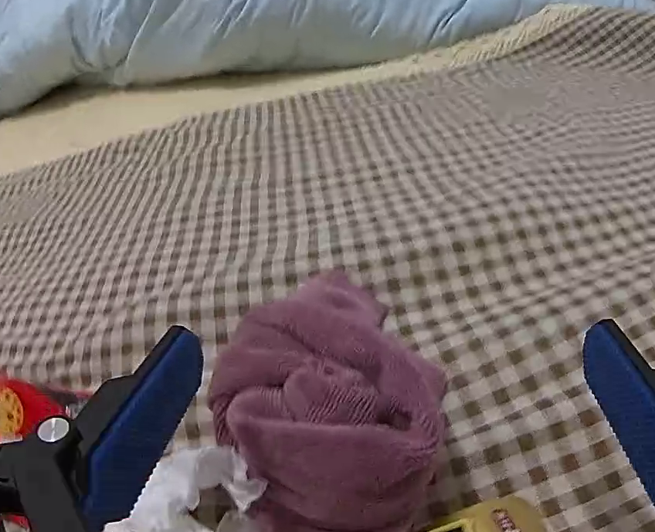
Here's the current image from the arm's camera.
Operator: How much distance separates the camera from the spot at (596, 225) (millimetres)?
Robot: 237
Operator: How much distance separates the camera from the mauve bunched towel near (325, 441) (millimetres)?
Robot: 127
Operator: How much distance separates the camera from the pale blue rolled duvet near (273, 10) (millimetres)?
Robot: 518
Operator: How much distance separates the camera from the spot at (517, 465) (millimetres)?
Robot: 150
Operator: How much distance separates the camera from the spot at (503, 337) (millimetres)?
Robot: 195
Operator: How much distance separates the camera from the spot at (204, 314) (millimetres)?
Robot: 238
